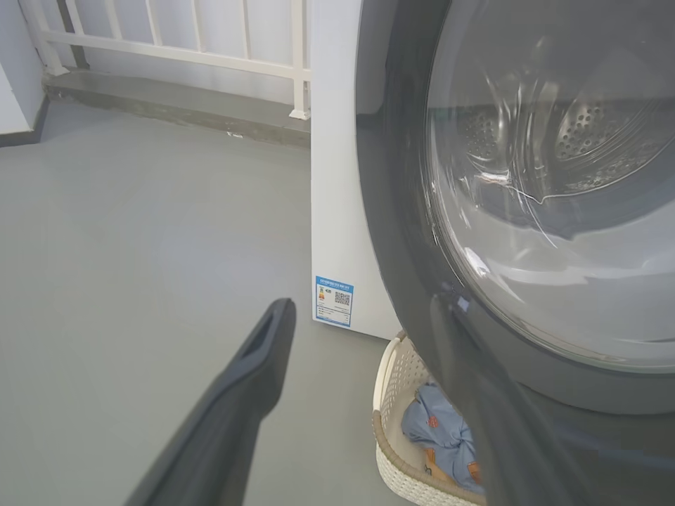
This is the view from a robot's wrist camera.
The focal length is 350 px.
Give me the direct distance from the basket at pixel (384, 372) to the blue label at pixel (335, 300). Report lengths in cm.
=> 19.8cm.
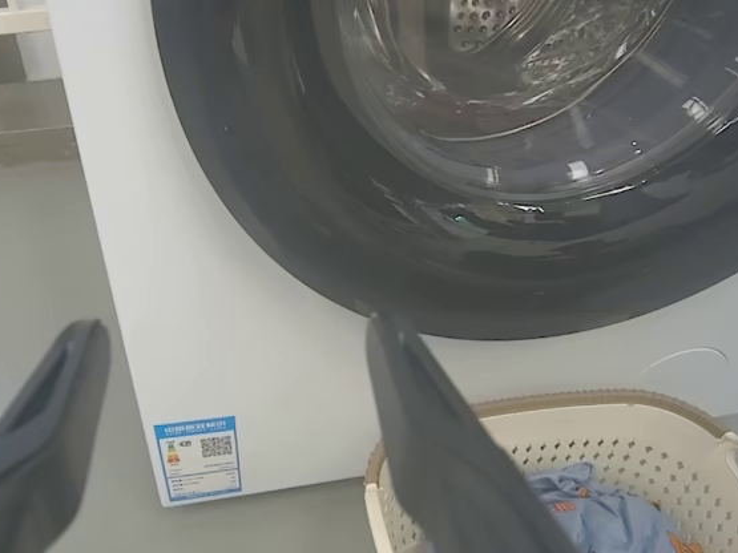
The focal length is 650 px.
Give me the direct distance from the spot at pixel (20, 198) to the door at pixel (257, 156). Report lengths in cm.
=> 76.4cm.
